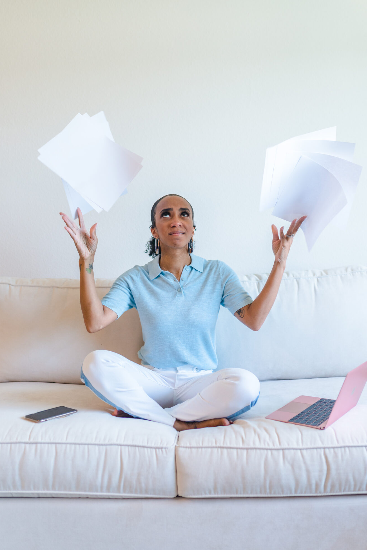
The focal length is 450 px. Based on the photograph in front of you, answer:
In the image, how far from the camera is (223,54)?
86.7 inches

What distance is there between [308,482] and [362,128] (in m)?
1.74

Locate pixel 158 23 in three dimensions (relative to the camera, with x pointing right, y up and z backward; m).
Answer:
(-0.12, 1.23, -2.20)

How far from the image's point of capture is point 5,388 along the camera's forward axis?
1728 mm

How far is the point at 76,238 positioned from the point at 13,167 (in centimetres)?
91

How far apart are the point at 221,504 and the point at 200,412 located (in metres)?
0.28

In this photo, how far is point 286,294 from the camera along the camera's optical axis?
1.89m

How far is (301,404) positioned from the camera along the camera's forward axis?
1.45m

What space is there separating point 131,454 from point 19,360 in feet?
2.79

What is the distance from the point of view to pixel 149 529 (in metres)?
1.19

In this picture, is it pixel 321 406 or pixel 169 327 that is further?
pixel 169 327

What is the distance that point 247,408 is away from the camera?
1.40 meters

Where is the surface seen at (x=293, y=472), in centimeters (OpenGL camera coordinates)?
(29, -51, -117)

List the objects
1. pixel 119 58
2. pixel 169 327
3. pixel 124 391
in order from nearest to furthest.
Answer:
pixel 124 391 < pixel 169 327 < pixel 119 58

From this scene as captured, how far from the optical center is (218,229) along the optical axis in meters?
2.22

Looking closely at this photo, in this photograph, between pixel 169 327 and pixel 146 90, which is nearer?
pixel 169 327

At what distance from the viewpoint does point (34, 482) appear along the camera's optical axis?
120cm

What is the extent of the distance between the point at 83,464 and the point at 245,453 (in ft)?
1.43

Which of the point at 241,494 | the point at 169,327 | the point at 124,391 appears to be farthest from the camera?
the point at 169,327

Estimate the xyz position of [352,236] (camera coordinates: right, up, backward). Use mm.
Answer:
(845, 194, -2237)

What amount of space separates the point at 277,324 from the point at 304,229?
1.45ft

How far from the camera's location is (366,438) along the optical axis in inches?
47.1

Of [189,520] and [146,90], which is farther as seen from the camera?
[146,90]
